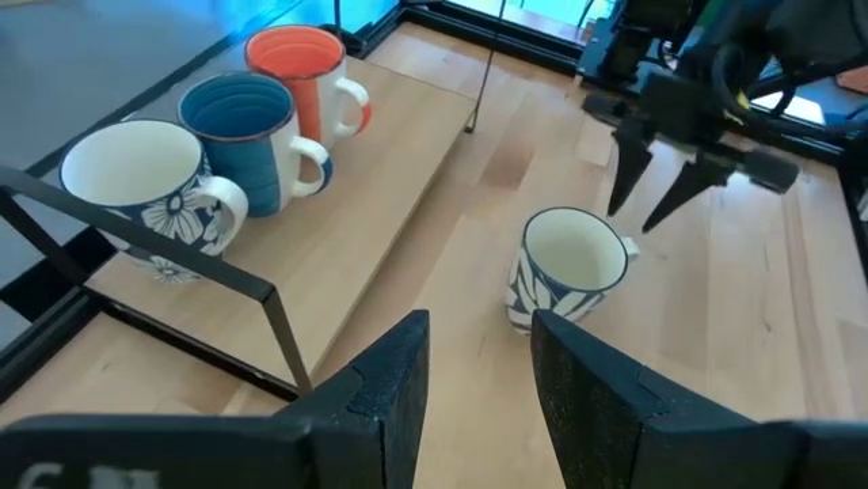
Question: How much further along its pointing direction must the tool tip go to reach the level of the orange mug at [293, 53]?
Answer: I'd say 35.6 cm.

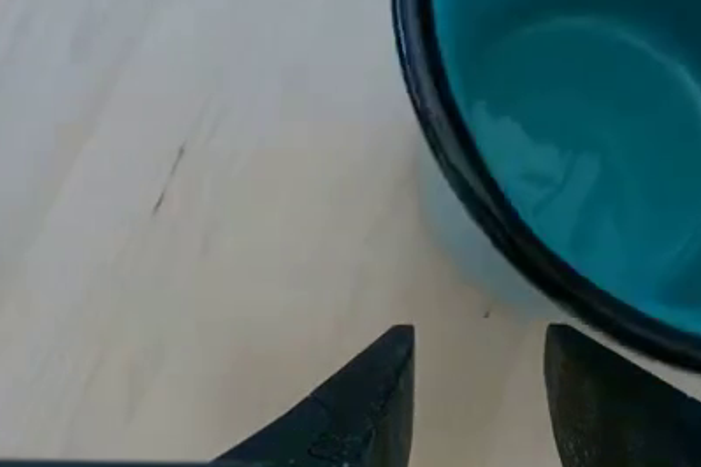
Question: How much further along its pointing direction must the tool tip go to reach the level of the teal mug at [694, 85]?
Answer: I'd say 7.5 cm.

